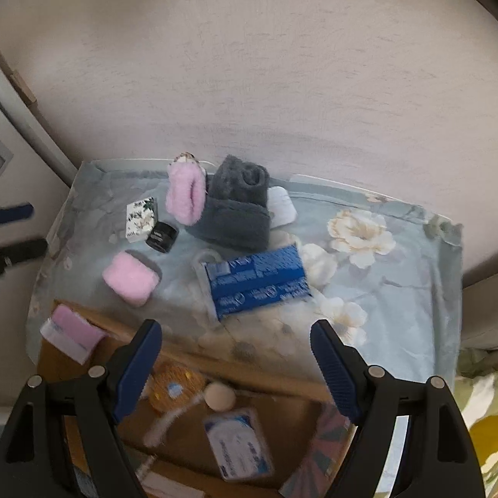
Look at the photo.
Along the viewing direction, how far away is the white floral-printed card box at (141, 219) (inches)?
13.0

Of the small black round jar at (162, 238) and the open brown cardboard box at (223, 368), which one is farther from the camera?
small black round jar

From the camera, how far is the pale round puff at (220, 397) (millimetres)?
224

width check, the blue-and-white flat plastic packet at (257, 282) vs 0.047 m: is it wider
Yes.

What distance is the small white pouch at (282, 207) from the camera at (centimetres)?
32.2

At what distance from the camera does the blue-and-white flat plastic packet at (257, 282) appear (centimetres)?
27.2

